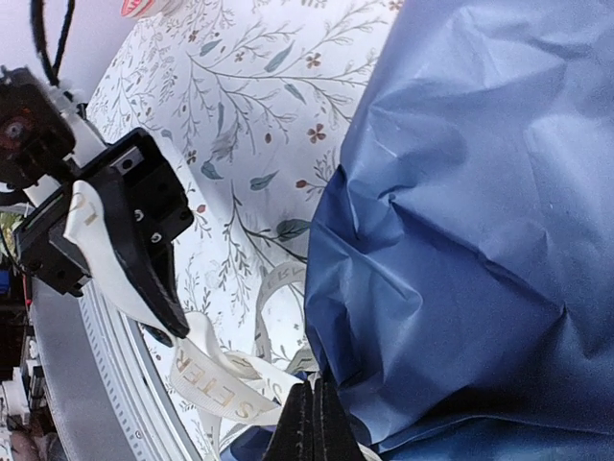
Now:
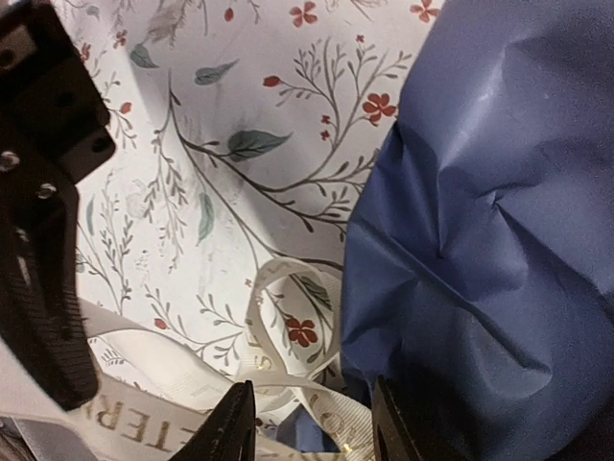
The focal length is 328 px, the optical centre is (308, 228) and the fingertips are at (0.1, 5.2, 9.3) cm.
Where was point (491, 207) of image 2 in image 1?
[387, 204]
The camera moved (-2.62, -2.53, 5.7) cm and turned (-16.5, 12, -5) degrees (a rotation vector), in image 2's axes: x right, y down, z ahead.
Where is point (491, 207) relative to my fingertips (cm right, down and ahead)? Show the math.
Match in image 1: (387, 204)
Lens distortion: too large to triangulate
Depth by eye ≈ 7.4 cm
Right of the camera ≈ 4.6 cm
Down from the camera ≈ -0.5 cm
Offset = (right, down, depth) − fingertips = (4.6, -0.5, 7.4) − (0.1, 5.2, 9.3) = (4.5, -5.7, -1.9) cm
If I closed now, would that point be between the fingertips? no
